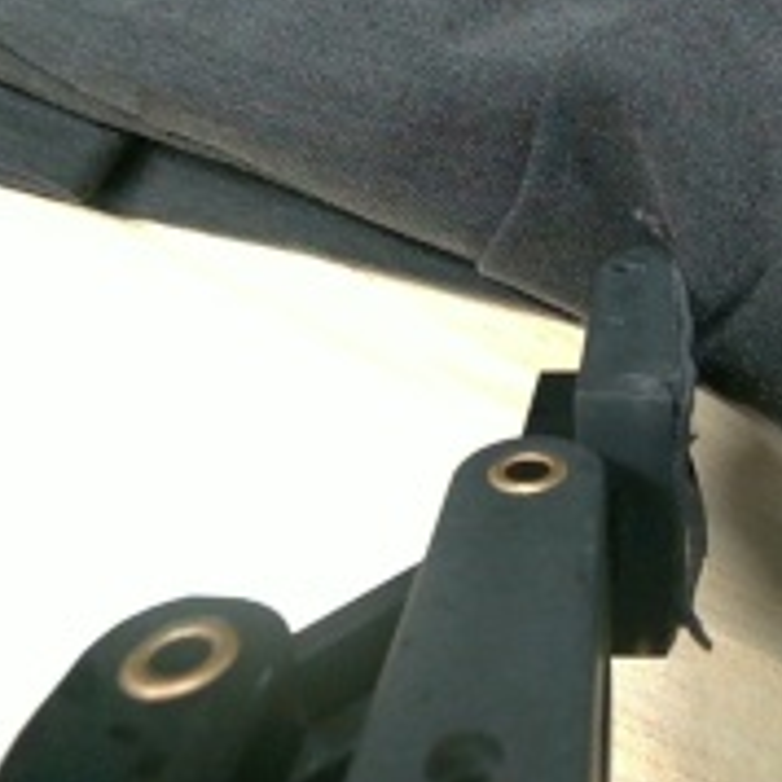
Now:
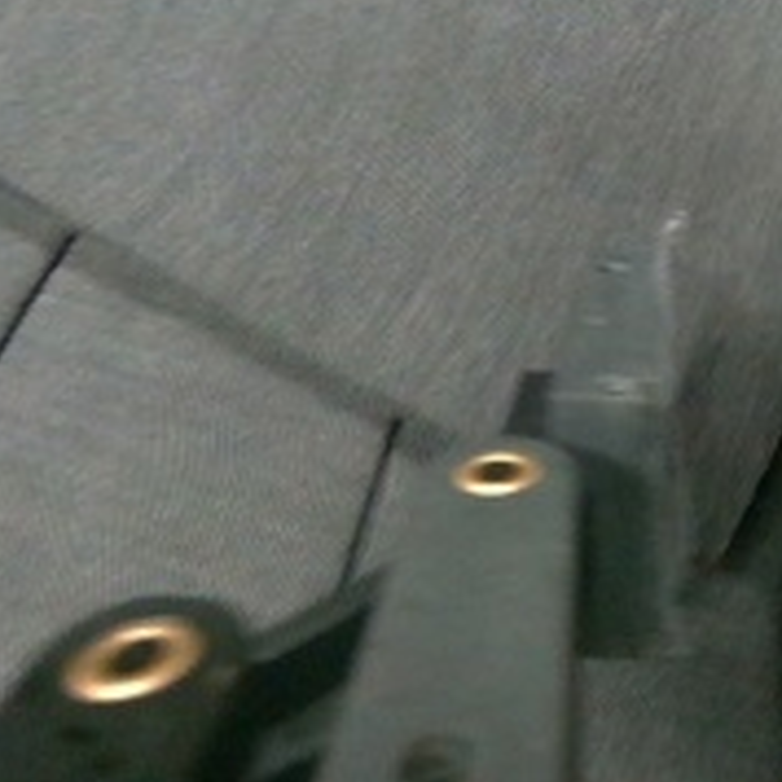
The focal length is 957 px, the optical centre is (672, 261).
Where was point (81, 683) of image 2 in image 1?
on the gripper
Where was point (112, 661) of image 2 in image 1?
on the gripper
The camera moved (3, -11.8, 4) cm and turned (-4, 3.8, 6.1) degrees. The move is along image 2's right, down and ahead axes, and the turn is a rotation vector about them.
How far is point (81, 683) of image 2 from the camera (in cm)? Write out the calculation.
In image 1: it moves with the camera, so can't triangulate
Depth by eye ≈ 5.7 cm
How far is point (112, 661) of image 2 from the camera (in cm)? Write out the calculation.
In image 1: it moves with the camera, so can't triangulate
Depth by eye ≈ 5.8 cm
